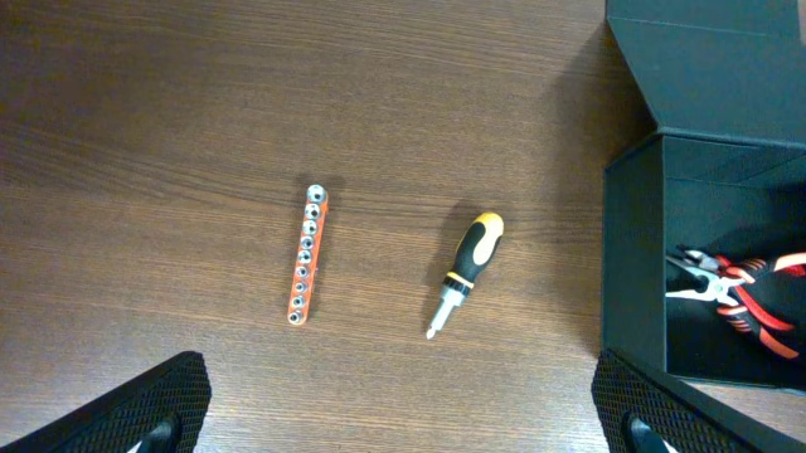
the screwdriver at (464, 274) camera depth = 13.4 in
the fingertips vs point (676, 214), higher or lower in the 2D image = Lower
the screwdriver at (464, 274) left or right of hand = Right
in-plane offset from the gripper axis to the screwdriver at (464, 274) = 2.0 in to the right and 4.5 in down
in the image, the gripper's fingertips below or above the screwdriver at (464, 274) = Below
